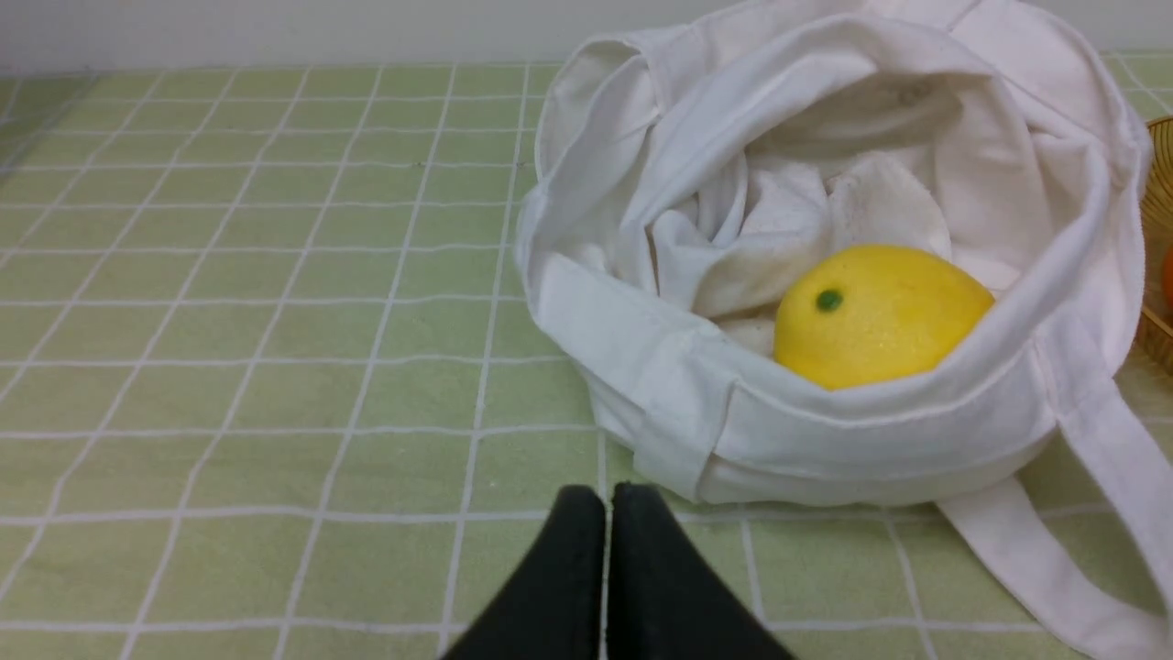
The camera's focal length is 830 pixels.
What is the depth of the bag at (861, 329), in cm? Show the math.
True size ≈ 16.8 cm
Endpoints: (540, 329), (1135, 329)
Size in pixels = 1135 − 540 = 595 px
Distance from the camera = focal length × true size / size in pixels = 830 × 16.8 / 595 = 23.4 cm
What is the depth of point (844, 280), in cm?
24.3
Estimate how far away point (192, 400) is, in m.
0.326
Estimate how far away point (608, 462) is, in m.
0.302
